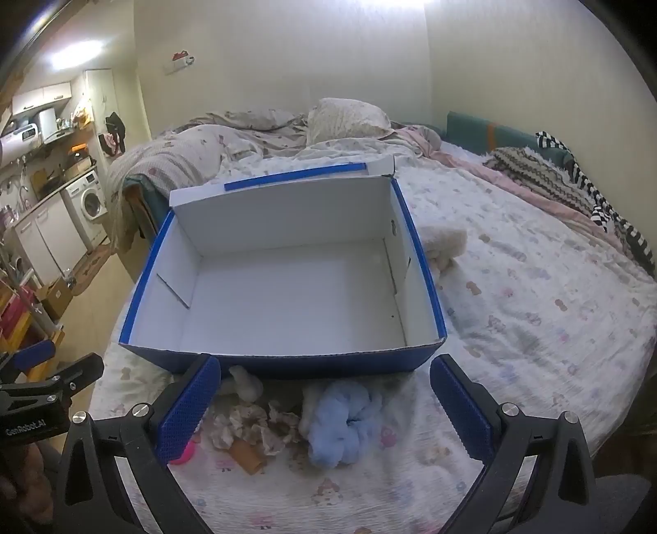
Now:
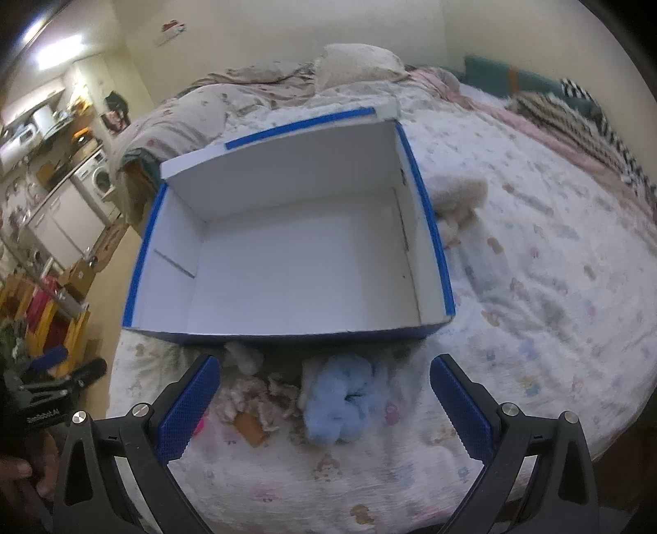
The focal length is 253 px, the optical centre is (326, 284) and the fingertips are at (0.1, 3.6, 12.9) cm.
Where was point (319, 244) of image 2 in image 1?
[313, 285]
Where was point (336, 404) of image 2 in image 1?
[339, 426]
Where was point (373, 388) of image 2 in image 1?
[370, 414]
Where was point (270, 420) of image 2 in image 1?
[272, 445]
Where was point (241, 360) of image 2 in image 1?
[241, 386]
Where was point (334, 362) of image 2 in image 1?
[334, 388]
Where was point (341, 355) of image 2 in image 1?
[340, 381]
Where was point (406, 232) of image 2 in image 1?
[394, 277]
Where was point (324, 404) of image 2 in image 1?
[328, 426]
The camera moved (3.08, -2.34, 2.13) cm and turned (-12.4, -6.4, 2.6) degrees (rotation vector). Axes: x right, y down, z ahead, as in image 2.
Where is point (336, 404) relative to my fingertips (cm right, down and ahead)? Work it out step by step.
In image 1: (339, 426)
Lens distortion: too large to triangulate
Depth by eye ≈ 19.9 cm
Right of the camera ≈ 0.8 cm
Down from the camera ≈ 10.2 cm
Offset = (right, down, depth) - fingertips = (0.8, 10.2, 19.9) - (0.1, 3.6, 12.9) = (0.7, 6.6, 7.0) cm
Between the fingers? no
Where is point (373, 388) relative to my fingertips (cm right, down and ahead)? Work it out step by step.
In image 1: (370, 414)
Lens distortion: too large to triangulate
Depth by eye ≈ 22.7 cm
Right of the camera ≈ 4.5 cm
Down from the camera ≈ 10.0 cm
Offset = (right, down, depth) - fingertips = (4.5, 10.0, 22.7) - (0.1, 3.6, 12.9) = (4.4, 6.4, 9.8) cm
Between the fingers? no
